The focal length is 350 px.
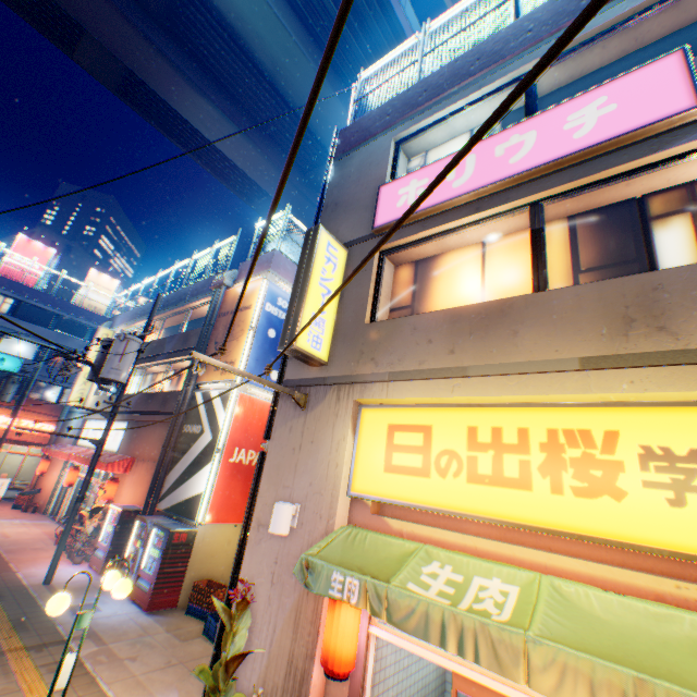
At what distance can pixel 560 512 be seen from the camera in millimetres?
3621

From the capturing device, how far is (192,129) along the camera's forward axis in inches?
991

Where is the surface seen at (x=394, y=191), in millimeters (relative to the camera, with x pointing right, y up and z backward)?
(905, 3078, -6816)

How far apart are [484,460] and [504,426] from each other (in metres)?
0.48

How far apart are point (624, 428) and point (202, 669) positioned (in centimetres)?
589

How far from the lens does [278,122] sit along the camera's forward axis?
77.0 feet

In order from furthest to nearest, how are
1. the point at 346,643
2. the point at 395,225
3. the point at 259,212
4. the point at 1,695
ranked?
the point at 259,212 → the point at 1,695 → the point at 346,643 → the point at 395,225

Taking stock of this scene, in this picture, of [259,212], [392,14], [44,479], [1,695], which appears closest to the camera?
[1,695]

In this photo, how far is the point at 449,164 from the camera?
5.31 feet

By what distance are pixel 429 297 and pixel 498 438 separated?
289 centimetres

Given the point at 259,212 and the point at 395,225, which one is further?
the point at 259,212

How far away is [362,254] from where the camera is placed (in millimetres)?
6930

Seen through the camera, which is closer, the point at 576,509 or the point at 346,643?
the point at 576,509

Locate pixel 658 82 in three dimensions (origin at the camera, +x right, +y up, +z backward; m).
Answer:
(3.94, 3.38, -4.43)

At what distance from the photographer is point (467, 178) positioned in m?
5.79

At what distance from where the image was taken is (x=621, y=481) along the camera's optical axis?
3.42 m

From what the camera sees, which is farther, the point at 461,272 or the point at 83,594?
the point at 83,594

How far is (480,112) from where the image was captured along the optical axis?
700cm

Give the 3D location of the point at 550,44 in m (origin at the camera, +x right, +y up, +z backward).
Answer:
(3.48, 5.24, -6.00)

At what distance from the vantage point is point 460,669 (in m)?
3.78

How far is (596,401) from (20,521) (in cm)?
2427

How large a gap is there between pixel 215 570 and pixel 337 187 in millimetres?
12029

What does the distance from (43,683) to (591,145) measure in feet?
40.7
